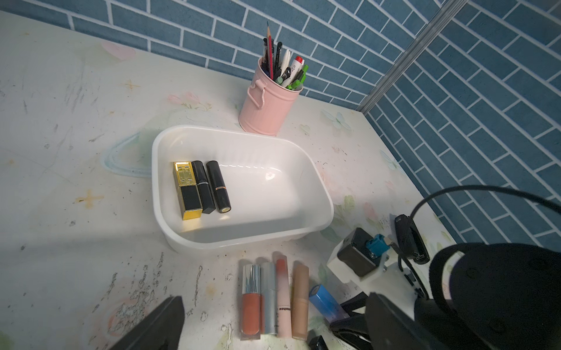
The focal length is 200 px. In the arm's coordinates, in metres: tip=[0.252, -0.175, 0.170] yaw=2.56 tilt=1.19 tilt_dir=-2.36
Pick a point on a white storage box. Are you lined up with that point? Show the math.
White storage box: at (266, 194)
Spot straight below the gripper: (204, 329)
Offset right in the picture ≈ 0.066 m
Offset up in the picture ≈ 0.187 m
Picture right, in the arm's axes = (cos(yaw), sin(yaw)) = (cos(2.56), sin(2.56)) = (-0.836, 0.549)
Picture up, in the arm's axes = (-sin(yaw), cos(yaw)) = (-0.549, -0.836)
Move = offset right · picture right + offset up · picture up = 0.066 · (-0.836, 0.549) + 0.187 · (-0.549, -0.836) = (-0.158, -0.120) m
Target = tip + move = (0.252, -0.175) + (-0.158, -0.120) = (0.094, -0.295) m
Length of the move = √((-0.158)² + (-0.120)²) = 0.198 m
Lined up (within 0.02 m)? 0.198 ≥ 0.02, so no
